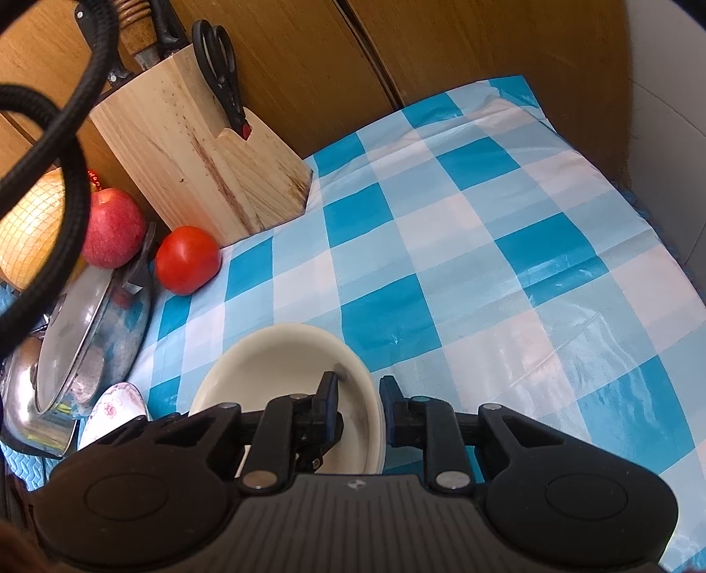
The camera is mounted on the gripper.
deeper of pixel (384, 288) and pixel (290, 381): pixel (384, 288)
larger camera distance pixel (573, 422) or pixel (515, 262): pixel (515, 262)
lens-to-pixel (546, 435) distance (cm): 6.9
